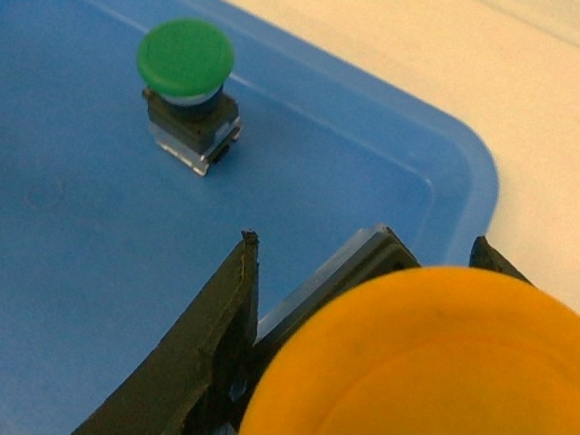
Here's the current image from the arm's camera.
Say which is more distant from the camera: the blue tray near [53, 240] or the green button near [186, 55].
The blue tray is deeper.

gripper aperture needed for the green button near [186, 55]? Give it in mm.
That'd be about 36 millimeters.

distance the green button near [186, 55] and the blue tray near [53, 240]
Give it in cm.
10.8 centimeters or so.

